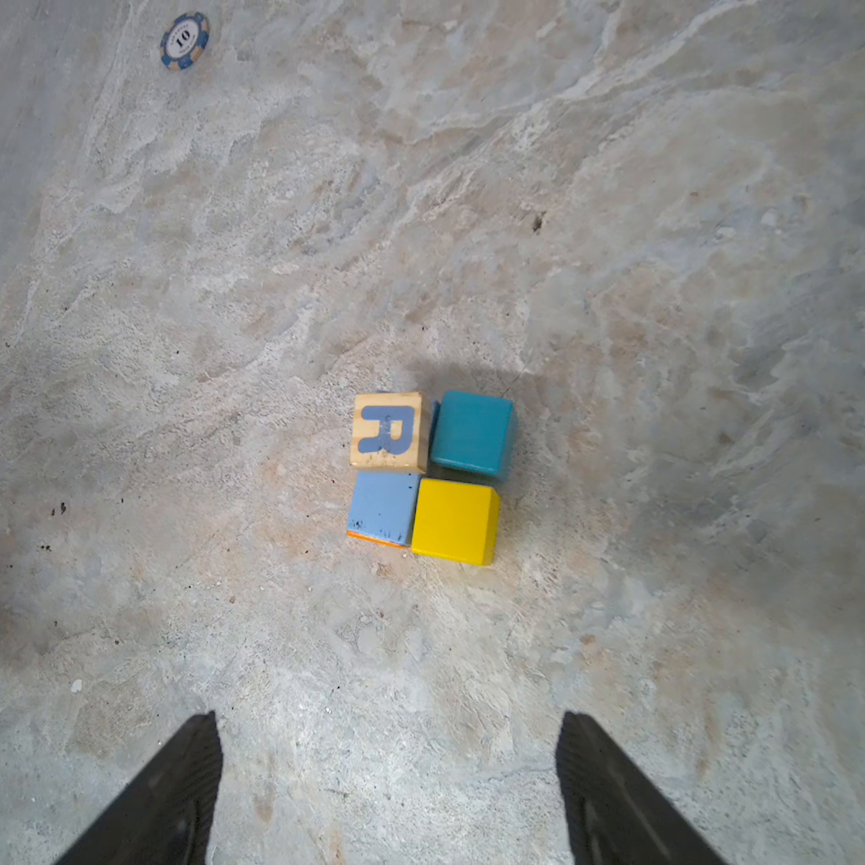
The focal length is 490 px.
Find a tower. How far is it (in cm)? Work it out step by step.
Position in the image: (455, 517)
Edge pixels: (413, 551), (436, 401)
Size in pixels = √((436 - 413)² + (551 - 401)²) = 152 px
True size ≈ 6.1 cm
Depth = focal length × true size / size in pixels = 490 × 6.1 / 152 = 19.7 cm
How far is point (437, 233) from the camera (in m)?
0.254
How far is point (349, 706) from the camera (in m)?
0.232
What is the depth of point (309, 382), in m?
0.267
